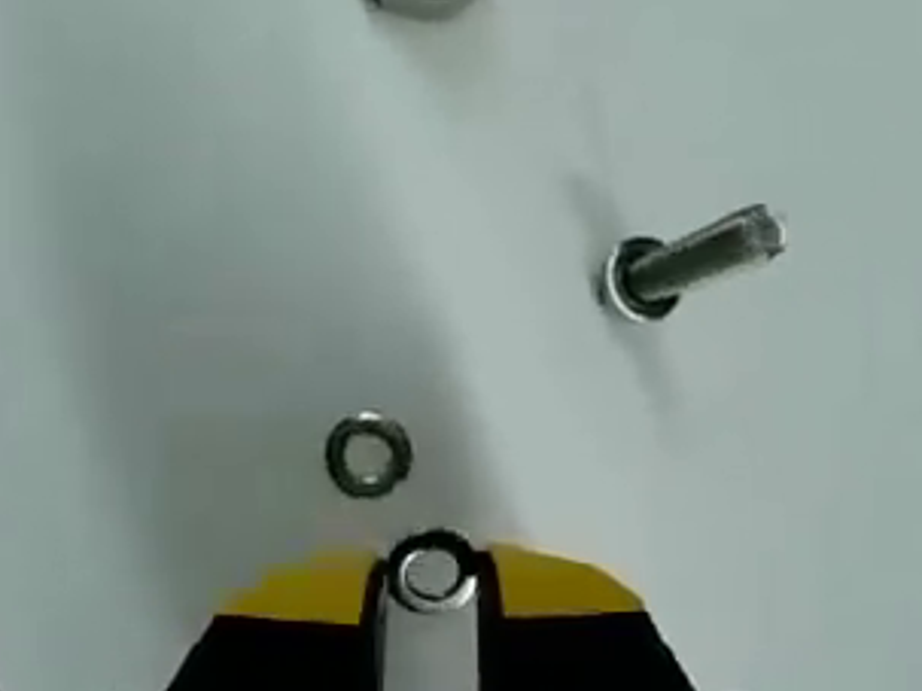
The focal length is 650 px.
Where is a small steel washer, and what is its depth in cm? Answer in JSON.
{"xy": [369, 424], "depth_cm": 14.1}
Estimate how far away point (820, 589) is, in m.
0.137
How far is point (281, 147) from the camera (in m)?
0.151
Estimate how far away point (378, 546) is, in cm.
13.7
